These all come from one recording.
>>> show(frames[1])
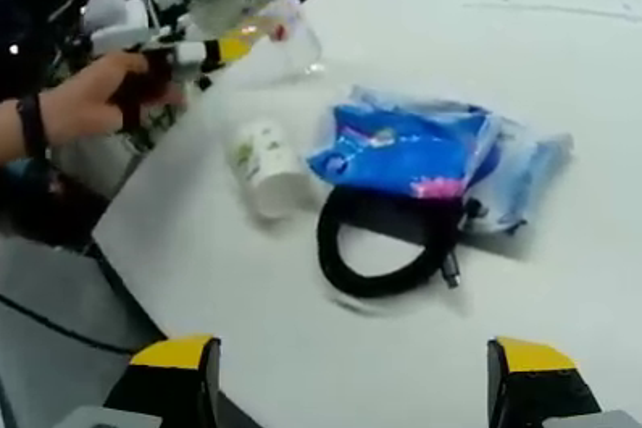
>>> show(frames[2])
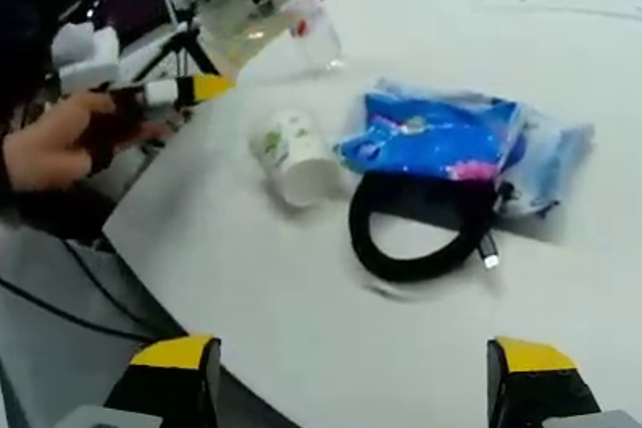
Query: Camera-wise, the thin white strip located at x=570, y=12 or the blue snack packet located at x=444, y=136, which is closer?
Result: The blue snack packet
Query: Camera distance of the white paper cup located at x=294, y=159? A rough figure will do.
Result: 279 mm
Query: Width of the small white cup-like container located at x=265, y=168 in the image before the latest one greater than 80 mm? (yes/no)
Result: No
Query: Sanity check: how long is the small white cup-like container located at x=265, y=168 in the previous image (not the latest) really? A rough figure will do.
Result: 99 mm
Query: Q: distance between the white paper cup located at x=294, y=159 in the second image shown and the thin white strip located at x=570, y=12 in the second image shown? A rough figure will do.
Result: 446 mm
